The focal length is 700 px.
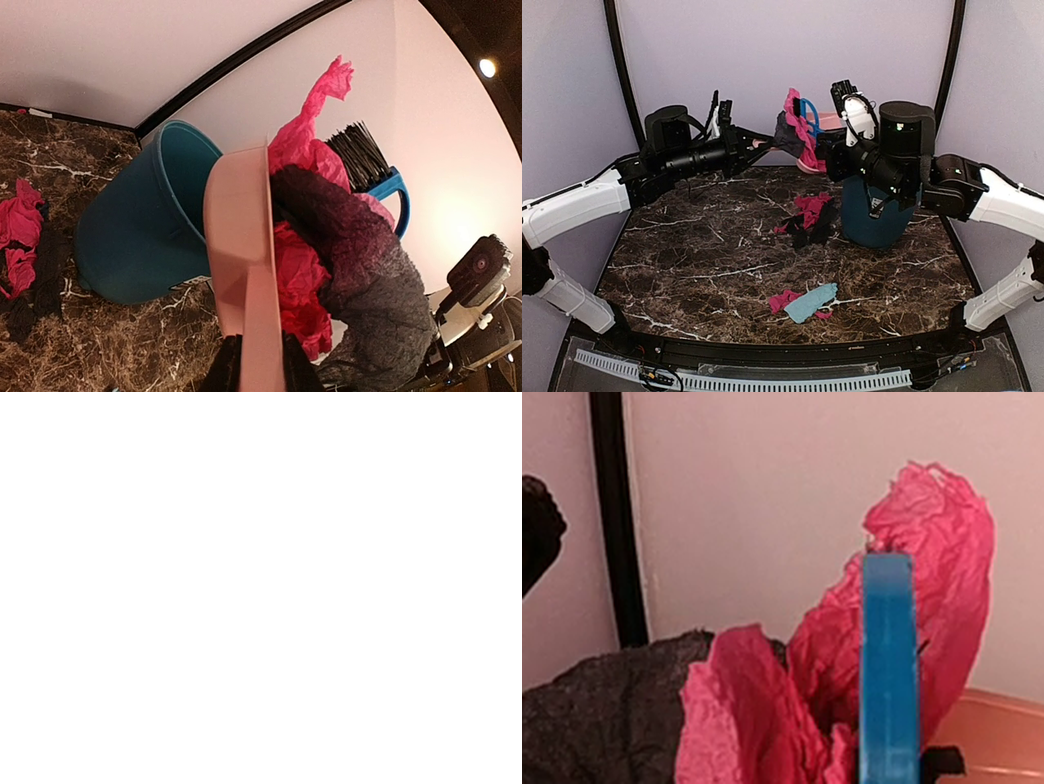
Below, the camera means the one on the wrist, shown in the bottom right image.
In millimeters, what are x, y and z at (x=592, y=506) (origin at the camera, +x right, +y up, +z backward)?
(-243, 107, -869)

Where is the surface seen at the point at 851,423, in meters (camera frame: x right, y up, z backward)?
(0.063, 0.158, -0.653)

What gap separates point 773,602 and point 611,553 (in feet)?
0.818

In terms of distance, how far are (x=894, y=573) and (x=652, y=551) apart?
0.810 metres

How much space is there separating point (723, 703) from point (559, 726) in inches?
1.56

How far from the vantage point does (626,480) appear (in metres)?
0.871

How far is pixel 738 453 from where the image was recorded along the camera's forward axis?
0.749 m

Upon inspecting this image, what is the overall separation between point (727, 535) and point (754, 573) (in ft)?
0.179

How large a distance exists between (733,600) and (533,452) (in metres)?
0.298

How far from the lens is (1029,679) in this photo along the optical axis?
0.621 m

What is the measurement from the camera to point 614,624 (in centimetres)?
94.7

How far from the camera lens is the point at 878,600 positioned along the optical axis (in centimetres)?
10.0

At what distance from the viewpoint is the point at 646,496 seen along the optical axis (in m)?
0.866

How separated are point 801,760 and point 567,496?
78.5 centimetres

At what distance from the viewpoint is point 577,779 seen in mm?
123

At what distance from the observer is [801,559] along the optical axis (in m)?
0.745

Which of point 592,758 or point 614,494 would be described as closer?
point 592,758

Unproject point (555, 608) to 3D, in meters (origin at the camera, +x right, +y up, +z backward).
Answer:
(-0.287, -0.019, -0.852)

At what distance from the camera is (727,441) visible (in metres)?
0.752
